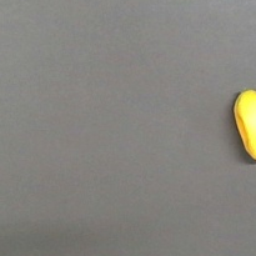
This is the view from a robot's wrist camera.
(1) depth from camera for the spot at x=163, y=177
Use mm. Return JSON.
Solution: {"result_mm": 597}
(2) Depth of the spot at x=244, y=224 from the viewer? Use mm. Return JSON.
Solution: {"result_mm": 599}
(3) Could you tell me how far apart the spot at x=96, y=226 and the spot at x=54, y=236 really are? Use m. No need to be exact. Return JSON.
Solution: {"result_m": 0.06}
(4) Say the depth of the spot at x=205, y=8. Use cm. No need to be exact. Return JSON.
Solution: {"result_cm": 57}
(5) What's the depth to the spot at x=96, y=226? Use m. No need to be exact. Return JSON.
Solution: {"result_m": 0.61}
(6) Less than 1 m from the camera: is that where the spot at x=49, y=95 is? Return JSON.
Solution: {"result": true}
